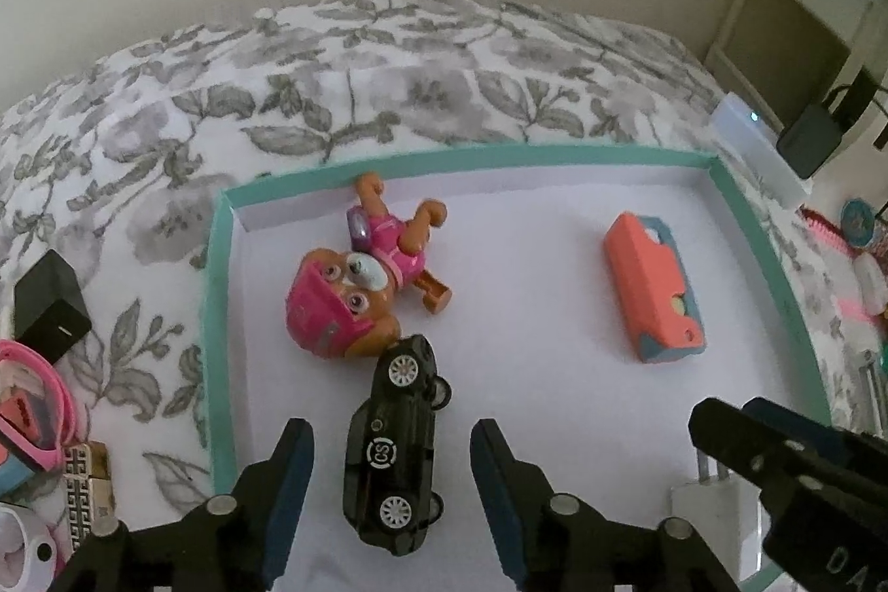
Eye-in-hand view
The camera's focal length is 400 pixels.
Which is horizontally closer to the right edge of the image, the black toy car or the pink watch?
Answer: the black toy car
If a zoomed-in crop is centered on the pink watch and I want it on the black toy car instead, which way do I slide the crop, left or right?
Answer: right
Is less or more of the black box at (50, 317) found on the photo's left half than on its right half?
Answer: more
